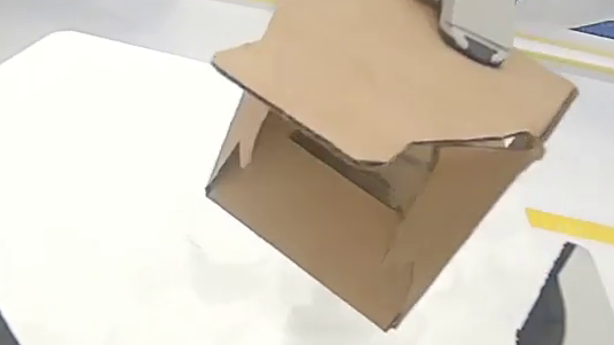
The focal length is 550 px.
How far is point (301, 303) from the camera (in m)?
0.407
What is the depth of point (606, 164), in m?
2.034
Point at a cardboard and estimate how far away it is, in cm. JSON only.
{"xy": [368, 147], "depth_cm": 11.9}
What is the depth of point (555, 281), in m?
0.106
